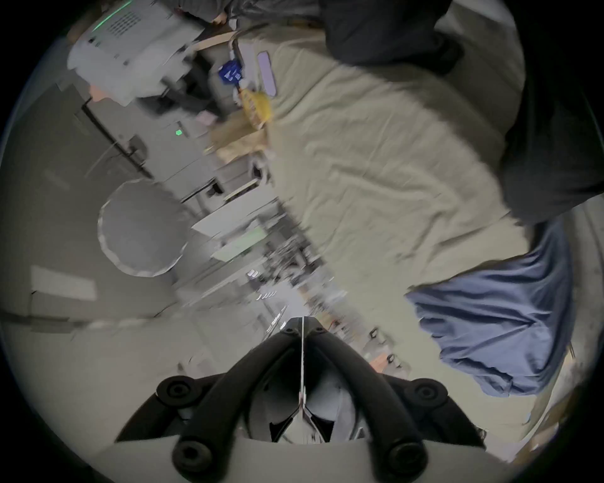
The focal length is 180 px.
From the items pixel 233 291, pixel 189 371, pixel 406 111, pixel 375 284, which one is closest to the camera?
pixel 406 111

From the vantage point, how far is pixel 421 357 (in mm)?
613

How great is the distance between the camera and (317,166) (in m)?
0.548

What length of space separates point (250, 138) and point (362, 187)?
0.569 metres

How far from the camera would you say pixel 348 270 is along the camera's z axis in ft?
3.209

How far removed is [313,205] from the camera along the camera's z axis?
0.829 meters

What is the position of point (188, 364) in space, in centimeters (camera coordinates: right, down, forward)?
(-201.4, 217.8, 225.8)

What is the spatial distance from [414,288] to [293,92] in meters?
0.634

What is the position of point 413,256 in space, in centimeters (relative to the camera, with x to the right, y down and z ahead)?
(26.8, 3.5, 37.7)

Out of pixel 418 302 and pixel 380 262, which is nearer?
pixel 418 302

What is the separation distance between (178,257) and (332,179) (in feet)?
4.553

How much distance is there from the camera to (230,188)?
128.9cm

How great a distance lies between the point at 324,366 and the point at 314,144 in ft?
1.735

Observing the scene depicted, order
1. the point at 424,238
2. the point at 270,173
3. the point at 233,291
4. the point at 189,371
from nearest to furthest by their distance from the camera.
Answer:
the point at 424,238, the point at 270,173, the point at 189,371, the point at 233,291

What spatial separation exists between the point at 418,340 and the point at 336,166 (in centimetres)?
73.8

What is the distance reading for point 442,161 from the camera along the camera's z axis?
18.4cm

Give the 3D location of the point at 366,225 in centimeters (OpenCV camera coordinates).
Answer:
(19.1, -4.9, 50.3)

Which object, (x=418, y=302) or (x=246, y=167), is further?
(x=246, y=167)

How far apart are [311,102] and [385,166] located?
23.7 cm

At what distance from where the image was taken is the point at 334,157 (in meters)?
0.433

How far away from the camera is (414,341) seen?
614 millimetres

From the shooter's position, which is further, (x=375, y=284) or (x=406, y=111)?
(x=375, y=284)

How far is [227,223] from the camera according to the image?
10.870 ft
